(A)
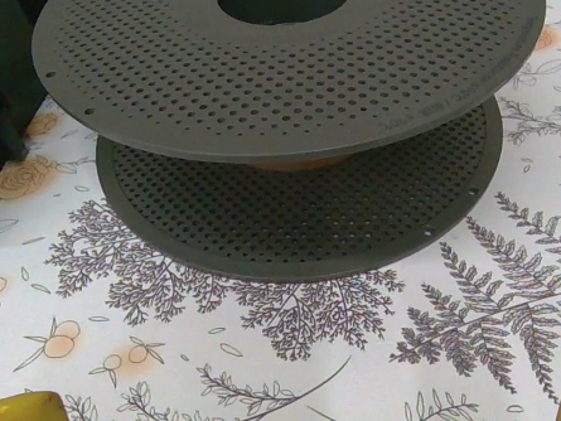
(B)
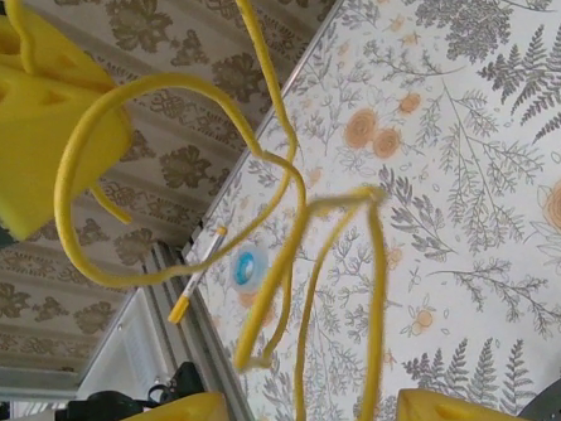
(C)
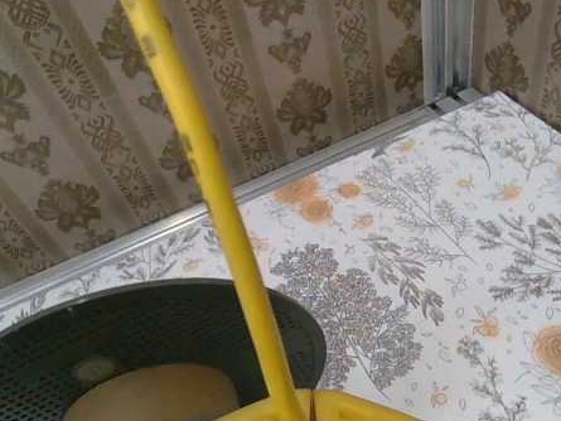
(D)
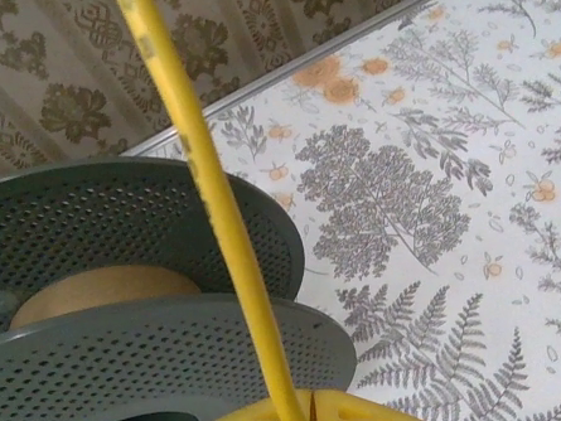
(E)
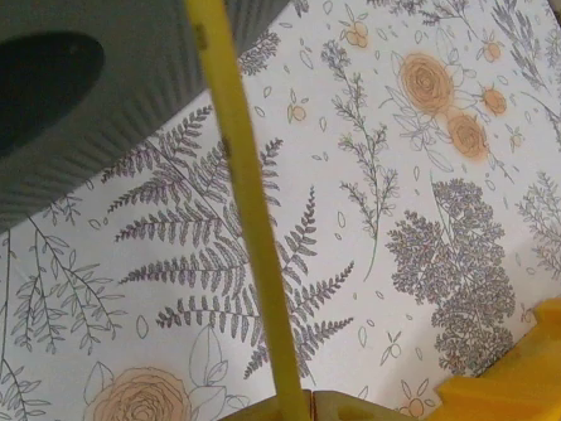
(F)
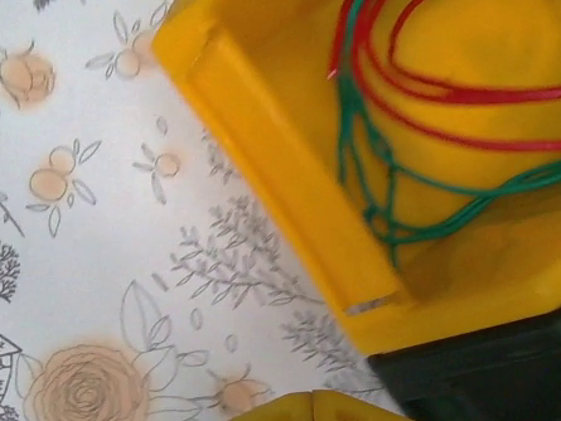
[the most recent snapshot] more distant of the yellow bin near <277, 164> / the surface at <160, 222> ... surface at <160, 222>
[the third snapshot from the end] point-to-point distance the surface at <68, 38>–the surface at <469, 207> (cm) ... 38.1
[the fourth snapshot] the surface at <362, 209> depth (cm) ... 35.5
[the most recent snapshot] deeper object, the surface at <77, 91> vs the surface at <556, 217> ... surface at <77, 91>
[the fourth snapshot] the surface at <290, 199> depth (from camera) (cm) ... 38.1
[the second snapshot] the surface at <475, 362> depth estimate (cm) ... 31.4
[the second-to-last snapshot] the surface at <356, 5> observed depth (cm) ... 28.9
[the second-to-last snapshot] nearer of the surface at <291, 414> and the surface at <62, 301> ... surface at <291, 414>
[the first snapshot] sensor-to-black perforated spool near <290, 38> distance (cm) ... 17.6
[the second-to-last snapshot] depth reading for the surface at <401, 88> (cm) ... 28.9
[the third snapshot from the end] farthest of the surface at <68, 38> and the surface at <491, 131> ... surface at <68, 38>
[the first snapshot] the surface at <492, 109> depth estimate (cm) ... 23.6
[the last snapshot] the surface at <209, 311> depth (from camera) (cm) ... 18.2
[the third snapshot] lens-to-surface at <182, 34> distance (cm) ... 47.5
